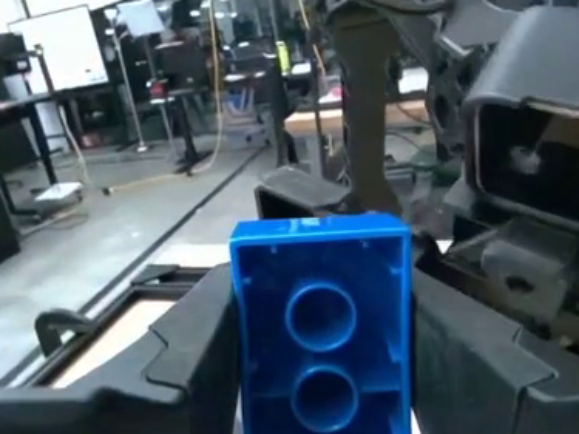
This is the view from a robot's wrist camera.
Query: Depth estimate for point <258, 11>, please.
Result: Point <258, 11> has a depth from the camera of 487.6 cm.
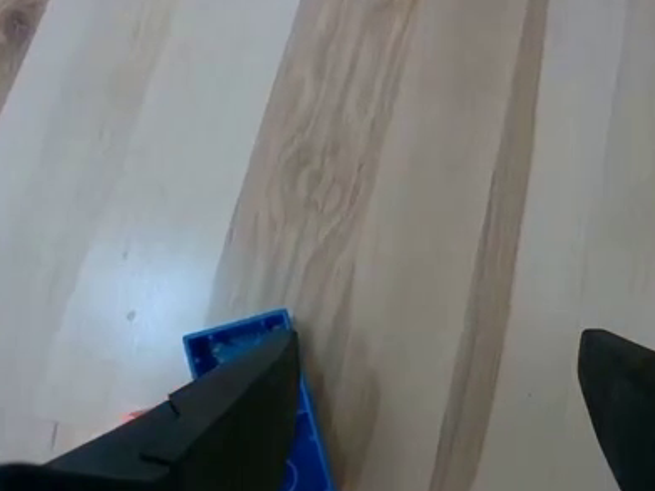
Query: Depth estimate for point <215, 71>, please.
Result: Point <215, 71> has a depth from the camera of 21.2 cm.
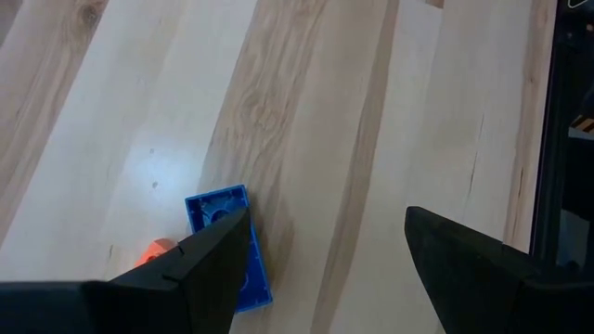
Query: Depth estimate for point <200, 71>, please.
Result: Point <200, 71> has a depth from the camera of 19.3 cm.
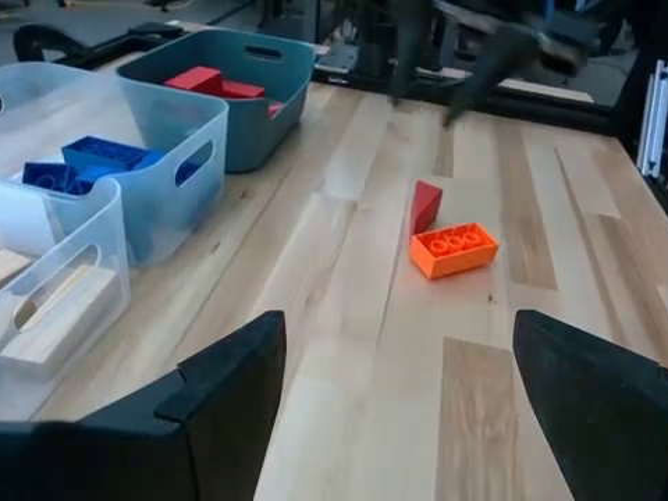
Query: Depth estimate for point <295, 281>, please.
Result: Point <295, 281> has a depth from the camera of 33.6 cm.
